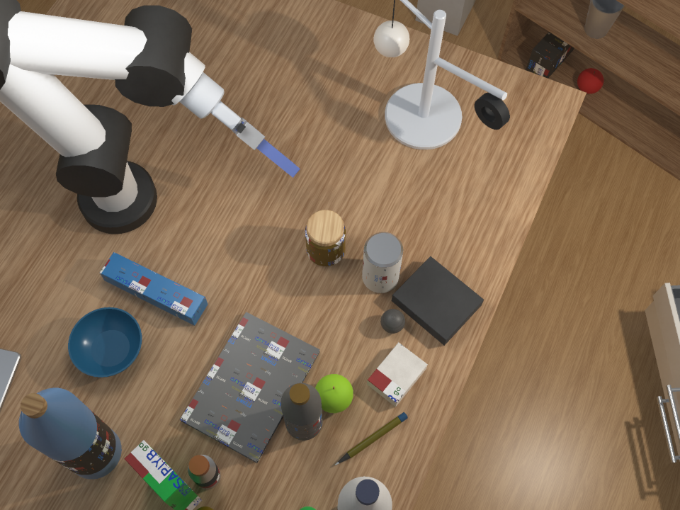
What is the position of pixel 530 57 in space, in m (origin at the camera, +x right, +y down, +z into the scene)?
(0.550, -0.570, 2.395)

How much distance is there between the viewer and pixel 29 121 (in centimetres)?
125.6

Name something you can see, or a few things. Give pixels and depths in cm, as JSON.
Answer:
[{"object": "bottle", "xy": [69, 433], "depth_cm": 114.2}]

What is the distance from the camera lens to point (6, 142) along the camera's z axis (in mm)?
1621

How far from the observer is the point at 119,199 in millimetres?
1486

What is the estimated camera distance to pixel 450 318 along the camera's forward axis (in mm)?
1439

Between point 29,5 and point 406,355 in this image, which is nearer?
point 406,355

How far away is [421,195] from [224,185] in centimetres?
37.5

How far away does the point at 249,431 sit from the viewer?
1373 millimetres

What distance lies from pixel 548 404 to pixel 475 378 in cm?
18.8

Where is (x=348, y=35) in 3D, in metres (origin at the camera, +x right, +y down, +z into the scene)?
(0.018, -0.457, 1.731)

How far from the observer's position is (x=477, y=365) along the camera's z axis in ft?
6.858

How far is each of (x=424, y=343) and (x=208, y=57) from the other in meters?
0.746

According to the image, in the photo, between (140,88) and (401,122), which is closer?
(140,88)

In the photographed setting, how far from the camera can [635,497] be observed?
1.957m

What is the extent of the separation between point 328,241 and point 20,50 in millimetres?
566

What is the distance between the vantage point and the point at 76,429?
1.151 meters

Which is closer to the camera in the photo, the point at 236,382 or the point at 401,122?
the point at 236,382
